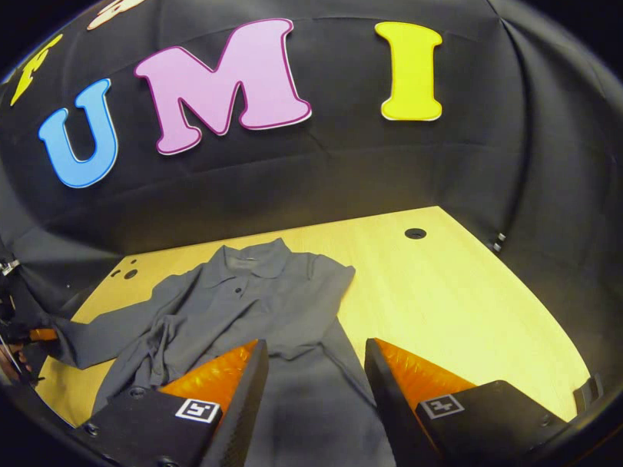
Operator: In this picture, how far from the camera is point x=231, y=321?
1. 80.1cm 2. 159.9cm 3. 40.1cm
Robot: 3
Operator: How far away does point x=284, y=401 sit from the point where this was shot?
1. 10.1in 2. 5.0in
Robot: 1
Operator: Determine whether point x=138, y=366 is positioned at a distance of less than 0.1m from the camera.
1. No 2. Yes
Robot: 1
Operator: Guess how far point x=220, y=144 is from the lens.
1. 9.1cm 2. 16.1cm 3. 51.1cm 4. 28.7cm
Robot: 3
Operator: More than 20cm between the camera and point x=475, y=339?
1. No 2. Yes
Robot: 2
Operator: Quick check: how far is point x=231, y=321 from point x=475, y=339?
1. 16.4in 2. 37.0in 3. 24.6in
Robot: 1
